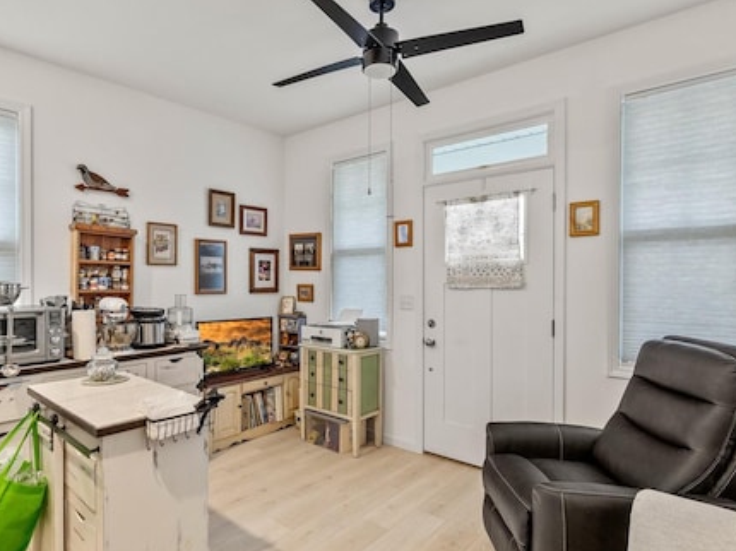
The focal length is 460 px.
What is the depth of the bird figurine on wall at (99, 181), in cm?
335.9
